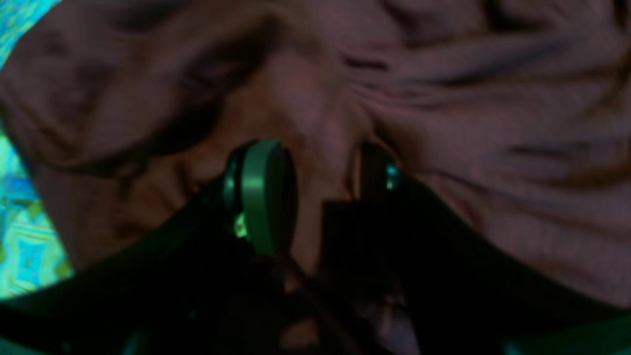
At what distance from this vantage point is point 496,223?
0.391 feet

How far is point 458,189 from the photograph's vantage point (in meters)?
0.12

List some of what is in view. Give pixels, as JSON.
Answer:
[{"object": "t-shirt", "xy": [443, 124]}]
